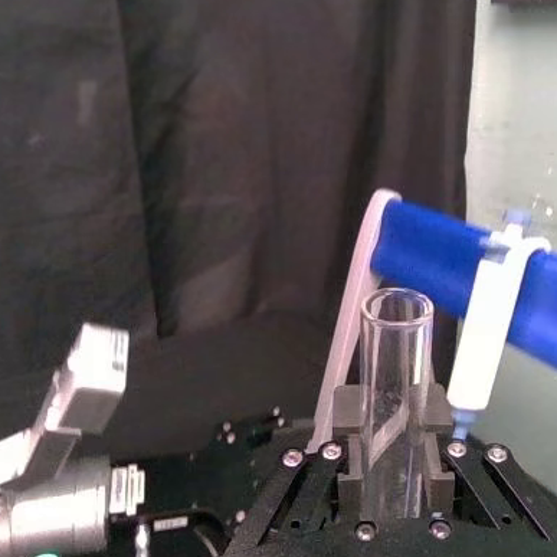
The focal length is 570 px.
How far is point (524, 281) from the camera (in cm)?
39.1
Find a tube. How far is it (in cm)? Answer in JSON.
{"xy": [396, 367], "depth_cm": 13.7}
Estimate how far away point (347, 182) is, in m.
0.876
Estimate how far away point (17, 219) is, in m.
0.663
